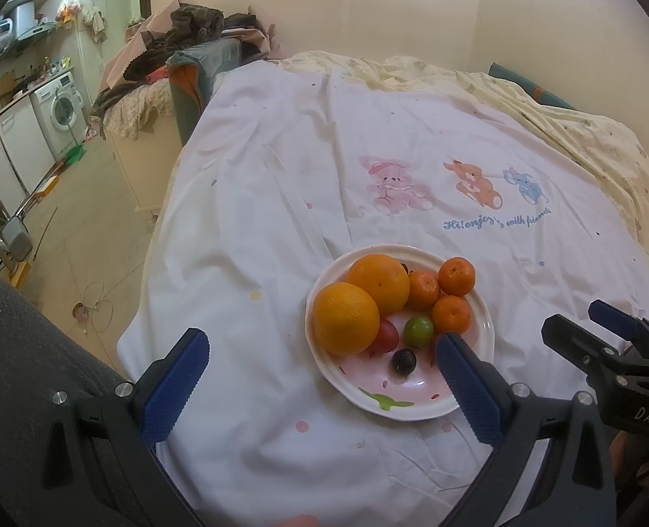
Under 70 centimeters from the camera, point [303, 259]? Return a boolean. True
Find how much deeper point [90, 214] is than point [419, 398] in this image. 81.5 centimeters
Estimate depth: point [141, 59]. 45.6 centimeters
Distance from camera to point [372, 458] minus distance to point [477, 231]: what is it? -19.2 centimeters
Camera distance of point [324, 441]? 17.6 centimeters
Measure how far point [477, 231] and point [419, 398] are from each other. 26.8 centimeters
